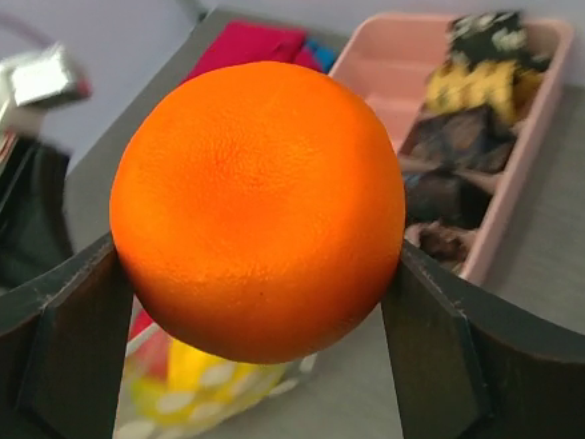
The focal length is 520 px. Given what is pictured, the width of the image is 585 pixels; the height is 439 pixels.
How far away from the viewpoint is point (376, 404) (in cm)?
48.8

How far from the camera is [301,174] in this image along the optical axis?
0.111 m

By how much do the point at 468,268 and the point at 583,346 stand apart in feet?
1.204

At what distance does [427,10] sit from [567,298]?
0.353 metres

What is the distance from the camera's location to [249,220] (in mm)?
109

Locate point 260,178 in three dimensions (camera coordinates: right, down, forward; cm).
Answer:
(-0.7, -0.9, 11.2)

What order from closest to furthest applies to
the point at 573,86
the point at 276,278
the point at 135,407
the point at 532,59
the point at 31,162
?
the point at 276,278 < the point at 31,162 < the point at 135,407 < the point at 532,59 < the point at 573,86

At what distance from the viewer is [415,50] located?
0.604 m

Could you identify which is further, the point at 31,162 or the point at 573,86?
the point at 573,86

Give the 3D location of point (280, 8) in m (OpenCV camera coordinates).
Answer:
(-0.019, -0.336, 0.809)

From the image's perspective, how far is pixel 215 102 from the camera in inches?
4.61

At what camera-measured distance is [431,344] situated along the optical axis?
0.100m

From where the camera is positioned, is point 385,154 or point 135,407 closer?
point 385,154

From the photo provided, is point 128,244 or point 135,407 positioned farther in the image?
point 135,407

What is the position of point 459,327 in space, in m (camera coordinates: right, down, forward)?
(0.026, 0.017, 0.085)

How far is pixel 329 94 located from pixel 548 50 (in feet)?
1.577

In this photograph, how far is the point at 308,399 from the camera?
517 mm

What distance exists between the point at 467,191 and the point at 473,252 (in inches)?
2.58

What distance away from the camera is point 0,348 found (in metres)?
0.067

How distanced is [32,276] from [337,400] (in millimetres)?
297

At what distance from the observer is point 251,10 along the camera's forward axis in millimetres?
873

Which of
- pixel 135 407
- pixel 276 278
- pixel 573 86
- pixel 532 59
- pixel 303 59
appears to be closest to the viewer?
pixel 276 278
